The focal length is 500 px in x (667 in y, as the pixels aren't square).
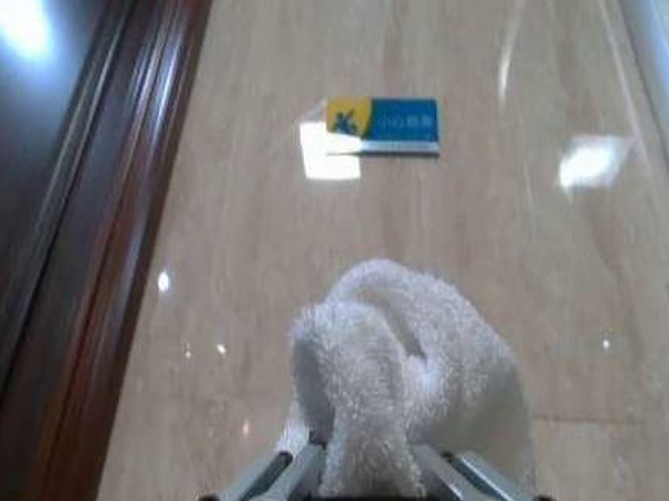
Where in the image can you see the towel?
[403,384]

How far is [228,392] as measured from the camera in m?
0.42

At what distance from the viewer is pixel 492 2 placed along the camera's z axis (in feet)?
2.09

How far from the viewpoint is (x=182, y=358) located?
0.44 meters

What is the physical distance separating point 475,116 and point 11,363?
0.56 metres

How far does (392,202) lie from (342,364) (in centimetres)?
34.2

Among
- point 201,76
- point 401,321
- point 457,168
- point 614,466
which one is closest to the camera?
point 401,321

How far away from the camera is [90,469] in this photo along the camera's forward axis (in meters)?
0.38

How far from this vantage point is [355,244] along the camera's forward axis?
0.49 metres

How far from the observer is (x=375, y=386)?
173 millimetres

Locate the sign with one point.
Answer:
[383, 122]

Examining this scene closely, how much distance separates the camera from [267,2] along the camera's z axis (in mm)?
650

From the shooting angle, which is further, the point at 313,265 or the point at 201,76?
the point at 201,76

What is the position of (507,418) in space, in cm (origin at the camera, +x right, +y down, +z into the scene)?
(7.2, 5.3, 20.4)

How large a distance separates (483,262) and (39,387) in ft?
1.58

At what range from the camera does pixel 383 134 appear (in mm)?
546

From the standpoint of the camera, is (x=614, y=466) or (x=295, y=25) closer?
(x=614, y=466)

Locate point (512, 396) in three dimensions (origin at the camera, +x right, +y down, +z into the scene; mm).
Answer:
(75, 46, 206)

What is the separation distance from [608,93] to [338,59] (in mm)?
309
